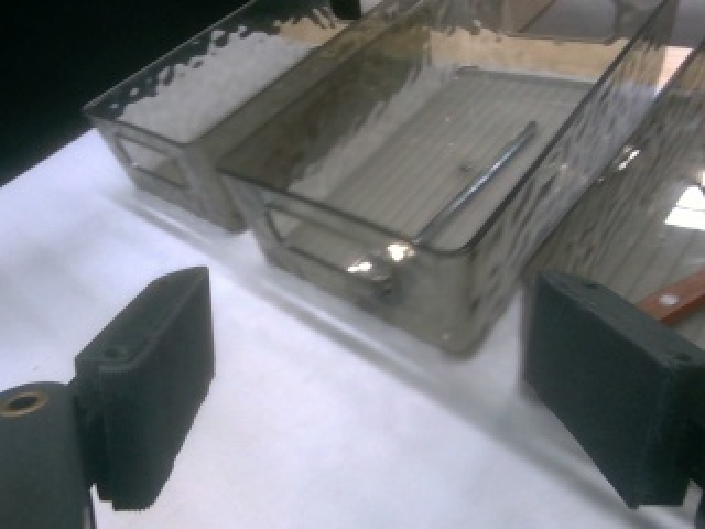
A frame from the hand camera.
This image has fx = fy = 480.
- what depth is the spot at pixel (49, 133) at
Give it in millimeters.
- 568 millimeters
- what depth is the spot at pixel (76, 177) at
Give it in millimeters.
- 449 millimeters
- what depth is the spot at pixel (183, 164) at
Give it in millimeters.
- 303 millimeters
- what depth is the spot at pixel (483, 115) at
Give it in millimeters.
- 367 millimeters
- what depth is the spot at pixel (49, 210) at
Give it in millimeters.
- 418 millimeters
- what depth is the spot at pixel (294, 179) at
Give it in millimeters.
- 309 millimeters
